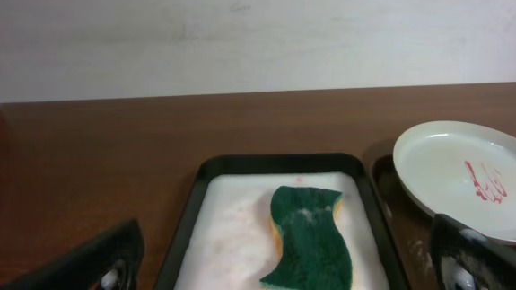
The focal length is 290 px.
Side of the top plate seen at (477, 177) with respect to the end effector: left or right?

Right

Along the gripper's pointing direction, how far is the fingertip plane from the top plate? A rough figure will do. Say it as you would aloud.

Two hundred twenty-two millimetres

